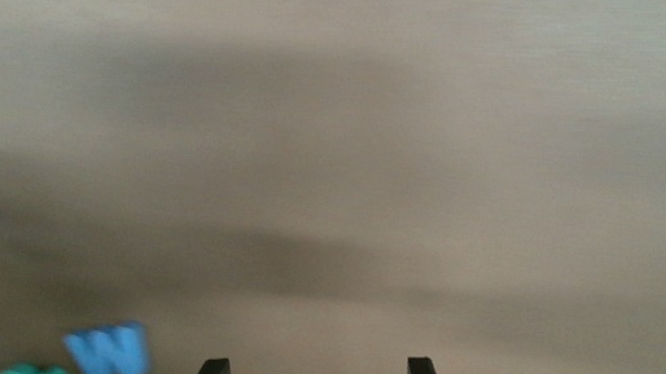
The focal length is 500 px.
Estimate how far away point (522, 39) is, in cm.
20.8
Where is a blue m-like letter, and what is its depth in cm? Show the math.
Pixel: (110, 350)
Endpoints: (75, 362), (147, 349)
Size in the image = √((147 - 75)² + (362 - 349)²) = 73 px
True size ≈ 3.8 cm
Distance = focal length × true size / size in the image = 500 × 3.8 / 73 = 26.0 cm
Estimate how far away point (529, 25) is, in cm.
20.7
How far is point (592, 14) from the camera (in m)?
0.203
